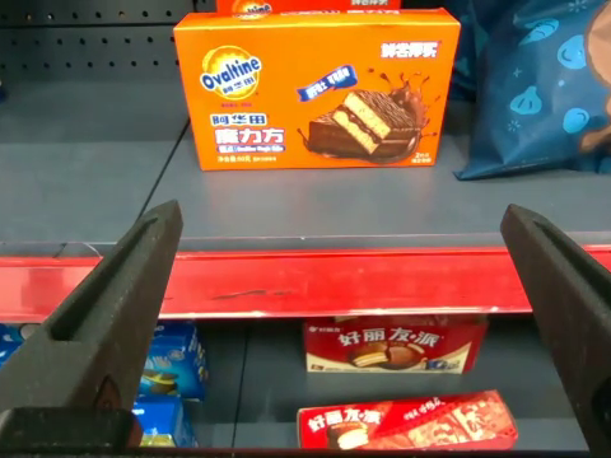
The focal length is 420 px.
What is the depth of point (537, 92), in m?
0.27
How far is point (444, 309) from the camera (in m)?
0.25
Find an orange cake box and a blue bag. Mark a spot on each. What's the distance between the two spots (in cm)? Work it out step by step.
Orange cake box: pixel (315, 84), depth ≈ 27.6 cm
Blue bag: pixel (601, 71), depth ≈ 25.5 cm
Difference across the image ≈ 17.7 cm
Depth difference = 27.6 - 25.5 = 2.1 cm
Distance = √(difference across the image² + depth difference²) = √(17.7² + 2.1²) = 17.8 cm
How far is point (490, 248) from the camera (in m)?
0.25
